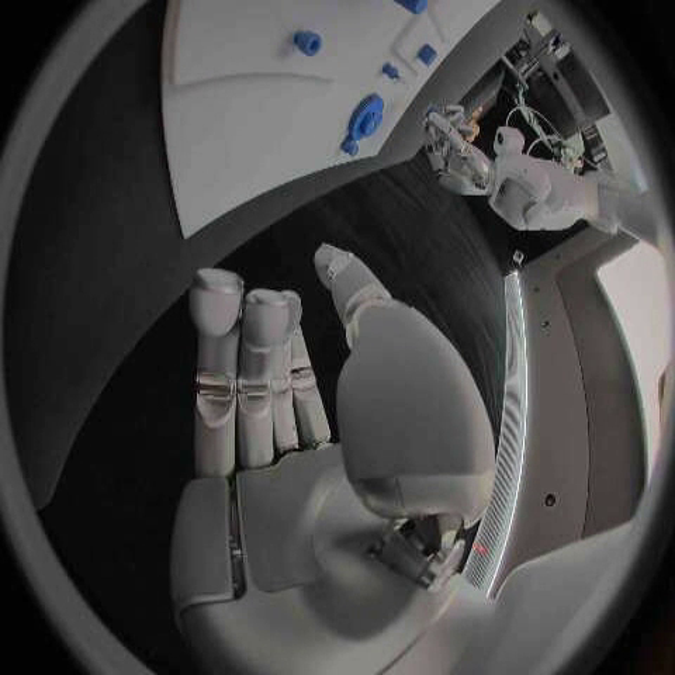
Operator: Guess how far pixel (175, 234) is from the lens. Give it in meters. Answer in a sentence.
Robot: From the lens, pixel (175, 234) is about 0.128 m away.
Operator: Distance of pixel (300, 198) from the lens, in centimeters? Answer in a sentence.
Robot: The depth of pixel (300, 198) is 27.3 cm.
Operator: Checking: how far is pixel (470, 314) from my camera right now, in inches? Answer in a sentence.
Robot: In camera coordinates, pixel (470, 314) has a depth of 52.2 in.
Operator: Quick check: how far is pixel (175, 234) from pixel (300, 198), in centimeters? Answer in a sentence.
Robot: Measured point to point, pixel (175, 234) and pixel (300, 198) are 20.1 cm apart.
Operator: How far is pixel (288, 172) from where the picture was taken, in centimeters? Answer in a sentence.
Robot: Pixel (288, 172) sits 18.9 cm from the camera.
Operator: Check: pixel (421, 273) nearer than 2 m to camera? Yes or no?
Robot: Yes
